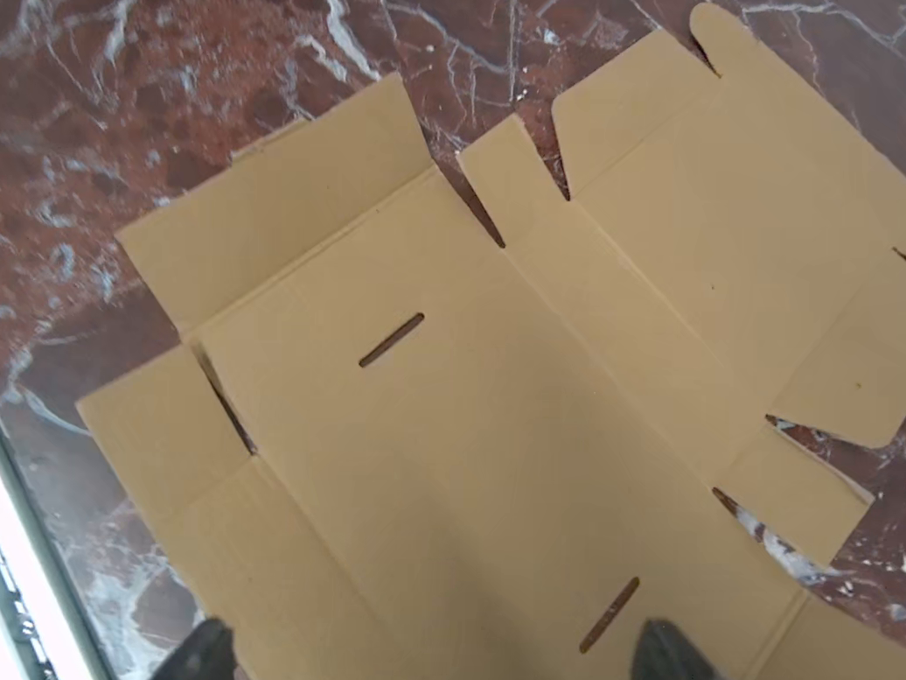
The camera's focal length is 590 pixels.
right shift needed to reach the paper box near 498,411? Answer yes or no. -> Yes.
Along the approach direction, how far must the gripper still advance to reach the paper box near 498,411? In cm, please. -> The paper box near 498,411: 16.4 cm.
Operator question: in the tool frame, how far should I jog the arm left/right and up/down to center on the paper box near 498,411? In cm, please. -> It's 3.6 cm right and 7.7 cm down.
